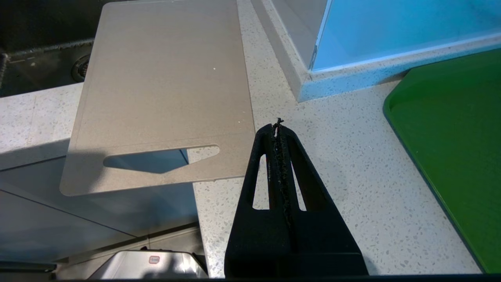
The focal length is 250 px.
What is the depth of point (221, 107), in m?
0.372
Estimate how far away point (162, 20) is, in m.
0.459
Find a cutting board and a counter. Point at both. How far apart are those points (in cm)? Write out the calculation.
Cutting board: pixel (164, 86), depth: about 38.9 cm
Counter: pixel (344, 165), depth: about 33.4 cm
Offset across the image: about 28.3 cm
Depth offset = 38.9 - 33.4 = 5.5 cm
Straight-line distance = sqrt(offset across the image^2 + depth offset^2) = sqrt(28.3^2 + 5.5^2) = 28.8 cm
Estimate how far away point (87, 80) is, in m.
0.396
